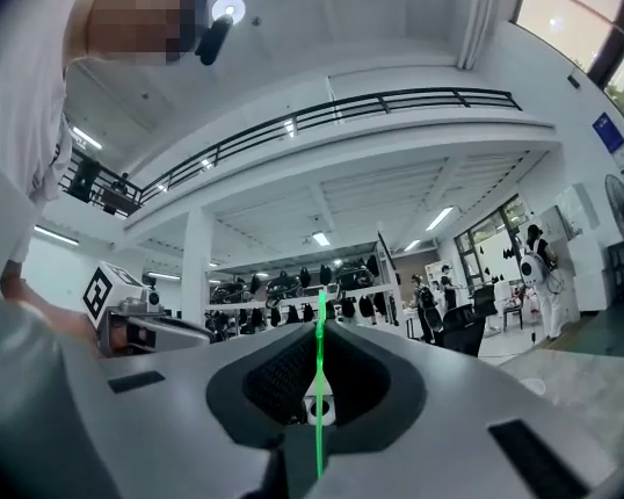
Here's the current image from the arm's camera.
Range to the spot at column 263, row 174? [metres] Estimated at 1.844 m.
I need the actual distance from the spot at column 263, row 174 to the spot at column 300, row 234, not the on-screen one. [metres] Just about 2.208 m.
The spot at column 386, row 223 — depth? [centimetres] Looks like 394.0 cm.
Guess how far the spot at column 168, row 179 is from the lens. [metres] I'd estimate 2.857 m.
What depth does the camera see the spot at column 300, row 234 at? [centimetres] Approximately 397.2 cm.
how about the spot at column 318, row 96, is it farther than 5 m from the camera no
